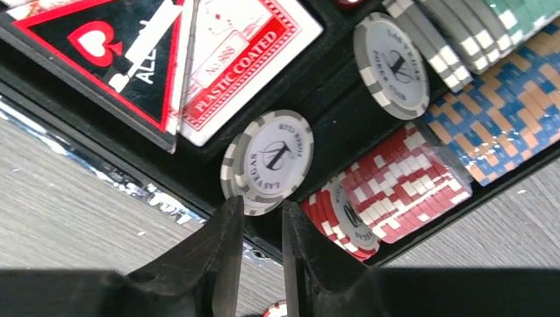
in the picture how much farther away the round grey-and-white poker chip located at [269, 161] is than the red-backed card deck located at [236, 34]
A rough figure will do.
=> 27 millimetres
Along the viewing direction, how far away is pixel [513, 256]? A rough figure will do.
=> 243 millimetres
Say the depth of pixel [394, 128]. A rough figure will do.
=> 152 millimetres
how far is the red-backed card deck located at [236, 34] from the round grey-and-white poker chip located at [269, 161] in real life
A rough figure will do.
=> 51 millimetres
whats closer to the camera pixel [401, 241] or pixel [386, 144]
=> pixel [386, 144]
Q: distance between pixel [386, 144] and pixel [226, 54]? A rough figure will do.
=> 71 millimetres
